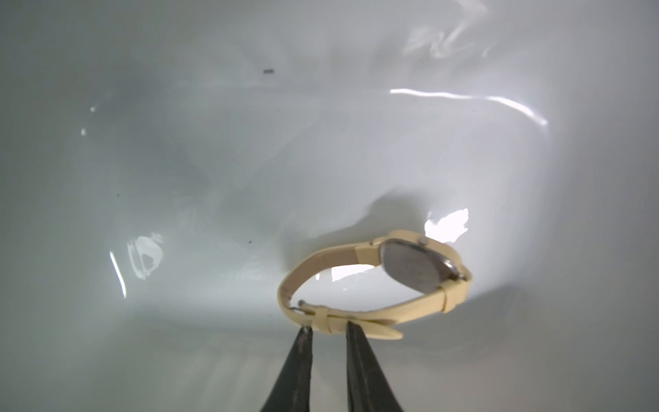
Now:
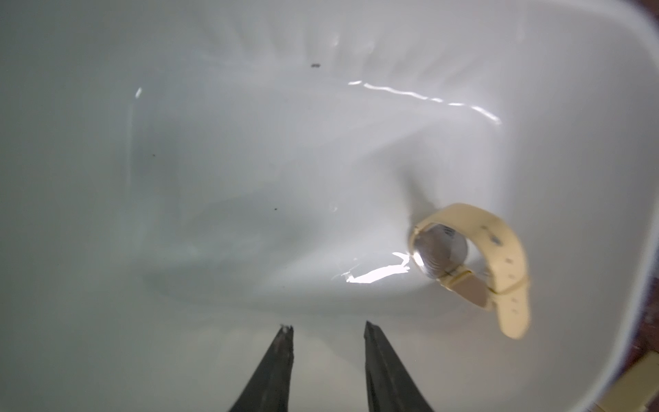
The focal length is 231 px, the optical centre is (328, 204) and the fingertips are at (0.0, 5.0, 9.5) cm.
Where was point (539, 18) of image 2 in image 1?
out of view
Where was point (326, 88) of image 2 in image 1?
[286, 99]
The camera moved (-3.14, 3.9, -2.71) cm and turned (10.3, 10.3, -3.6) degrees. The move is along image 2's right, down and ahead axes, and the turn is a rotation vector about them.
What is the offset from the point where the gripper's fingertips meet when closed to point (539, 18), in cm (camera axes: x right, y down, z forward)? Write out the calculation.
Same point in image 1: out of view, so can't triangulate
Estimated depth ~ 8.1 cm
Right of the camera ~ 7.4 cm
Down from the camera ~ -6.2 cm
Offset = (right, down, depth) - fingertips = (7.4, -6.2, 8.1) - (0.0, 5.0, 9.5) = (7.4, -11.2, -1.4) cm
Between the fingers? no
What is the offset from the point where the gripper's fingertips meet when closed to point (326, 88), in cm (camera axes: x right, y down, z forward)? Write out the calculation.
Same point in image 1: (286, 99)
Lens distortion: small
Without the rotation = (286, 99) rotated by (-10.3, -10.3, 3.6) degrees = (251, 139)
Shift in x = 251 - 326 = -75 px
Pixels from centre = 251 - 328 = -77 px
Depth = (focal length * move right - pixels from centre * move ahead) / shift = (231 * (-3.14) - (-77) * (-2.71)) / (-75) = (-725.34 - 208.67) / (-75) = -934.01 / (-75) = 12.5 cm
Right of the camera ~ -0.1 cm
Down from the camera ~ -5.9 cm
Offset = (right, down, depth) - fingertips = (-0.1, -5.9, 12.5) - (0.0, 5.0, 9.5) = (-0.1, -10.9, 3.0) cm
Between the fingers? no
